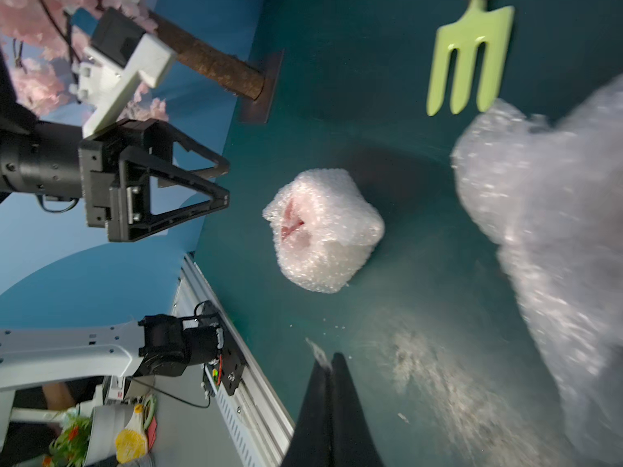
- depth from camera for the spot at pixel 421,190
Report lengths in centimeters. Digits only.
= 28.9
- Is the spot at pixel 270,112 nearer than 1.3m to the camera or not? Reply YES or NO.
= YES.
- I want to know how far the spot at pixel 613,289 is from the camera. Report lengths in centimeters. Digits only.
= 11.2
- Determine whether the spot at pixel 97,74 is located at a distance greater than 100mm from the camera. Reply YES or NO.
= YES.
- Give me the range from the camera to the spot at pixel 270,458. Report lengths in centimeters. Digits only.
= 41.1
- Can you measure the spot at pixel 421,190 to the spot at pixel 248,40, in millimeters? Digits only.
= 681
